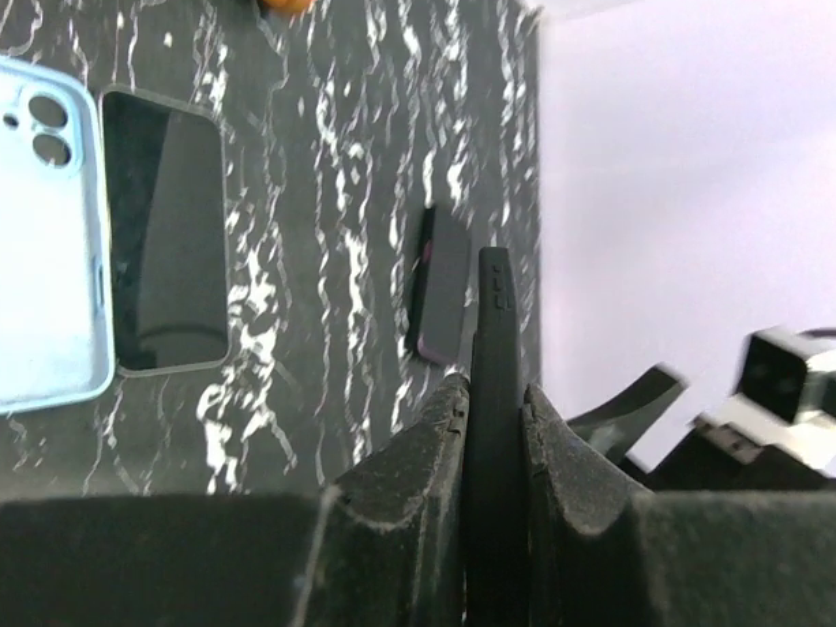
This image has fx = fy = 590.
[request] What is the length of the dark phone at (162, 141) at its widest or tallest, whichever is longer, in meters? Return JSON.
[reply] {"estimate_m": 0.143}
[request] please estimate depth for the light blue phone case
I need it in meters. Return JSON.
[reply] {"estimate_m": 0.258}
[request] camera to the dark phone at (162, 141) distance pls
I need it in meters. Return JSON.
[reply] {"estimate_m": 0.317}
